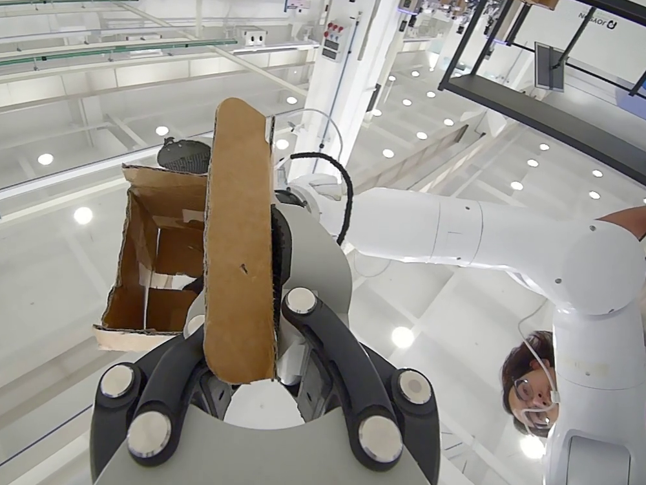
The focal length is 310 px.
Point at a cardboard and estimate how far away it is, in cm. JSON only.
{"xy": [239, 332], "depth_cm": 8.1}
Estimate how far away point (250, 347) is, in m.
0.081
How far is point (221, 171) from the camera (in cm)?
9.7
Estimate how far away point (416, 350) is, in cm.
355.6
